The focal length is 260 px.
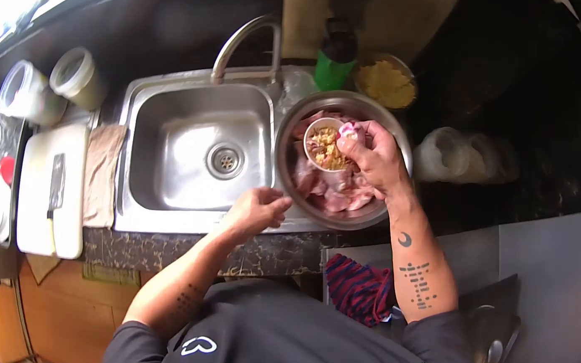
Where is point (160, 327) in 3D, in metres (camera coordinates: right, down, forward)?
(-0.178, 0.205, 0.283)

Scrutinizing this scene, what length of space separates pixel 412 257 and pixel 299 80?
16.61 inches

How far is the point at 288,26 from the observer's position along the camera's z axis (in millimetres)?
523

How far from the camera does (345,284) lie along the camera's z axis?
1.614 feet

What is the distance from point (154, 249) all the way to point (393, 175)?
537mm

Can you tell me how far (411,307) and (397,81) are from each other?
0.538m

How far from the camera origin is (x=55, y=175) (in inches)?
20.45

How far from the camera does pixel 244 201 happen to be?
410 mm

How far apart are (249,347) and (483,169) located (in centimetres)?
64.7

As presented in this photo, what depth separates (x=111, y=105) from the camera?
593mm

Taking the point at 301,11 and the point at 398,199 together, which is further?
the point at 301,11

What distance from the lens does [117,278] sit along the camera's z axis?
124.3cm

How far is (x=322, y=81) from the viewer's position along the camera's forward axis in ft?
1.771

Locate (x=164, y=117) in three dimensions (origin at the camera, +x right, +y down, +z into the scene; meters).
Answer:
(-0.389, -0.198, 0.715)

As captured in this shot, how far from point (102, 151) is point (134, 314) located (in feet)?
1.655

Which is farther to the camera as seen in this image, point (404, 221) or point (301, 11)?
point (301, 11)

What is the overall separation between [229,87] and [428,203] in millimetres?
600

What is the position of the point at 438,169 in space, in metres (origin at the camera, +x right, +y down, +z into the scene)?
(0.329, -0.026, 0.506)

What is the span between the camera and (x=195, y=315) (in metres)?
0.334

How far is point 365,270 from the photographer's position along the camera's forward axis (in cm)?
49.8
